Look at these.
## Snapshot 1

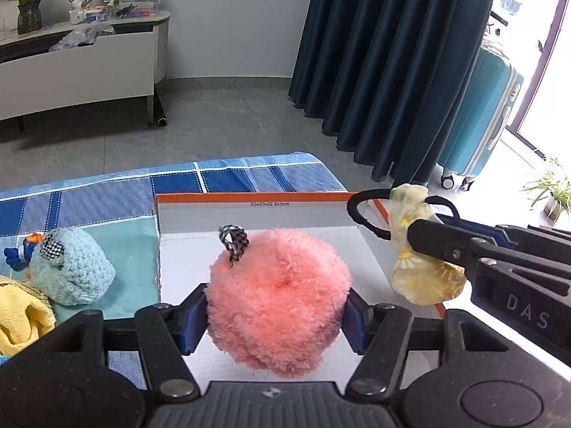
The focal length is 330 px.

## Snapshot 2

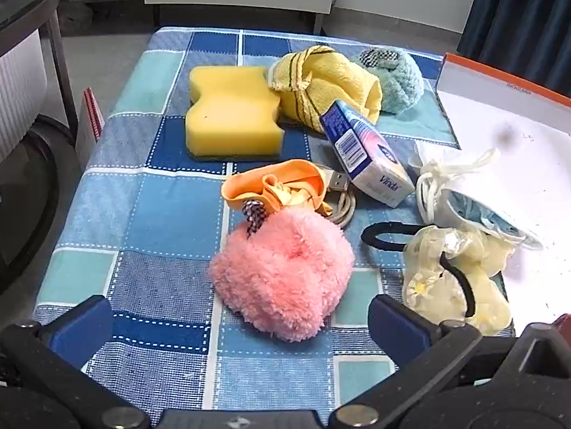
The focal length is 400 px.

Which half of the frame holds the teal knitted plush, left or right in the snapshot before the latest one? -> left
